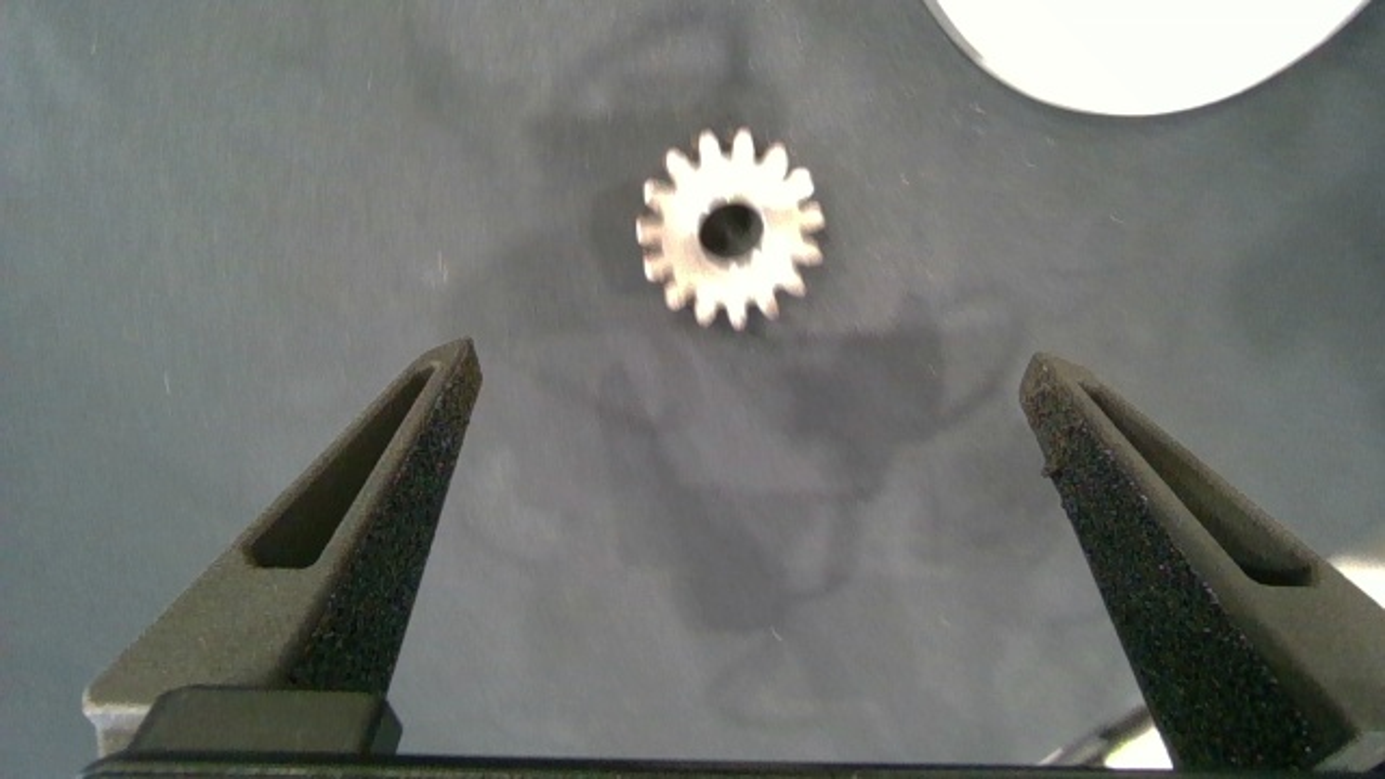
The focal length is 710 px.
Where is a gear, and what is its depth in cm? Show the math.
Position in the image: (728, 245)
Edge pixels: (700, 136), (752, 301)
Span in pixels = √((752 - 700)² + (301 - 136)²) = 173 px
True span ≈ 3.8 cm
Depth = focal length · true span / span in pixels = 710 · 3.8 / 173 = 15.6 cm
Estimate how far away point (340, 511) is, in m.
0.088
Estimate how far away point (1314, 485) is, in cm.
23.0
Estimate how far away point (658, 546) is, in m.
0.215
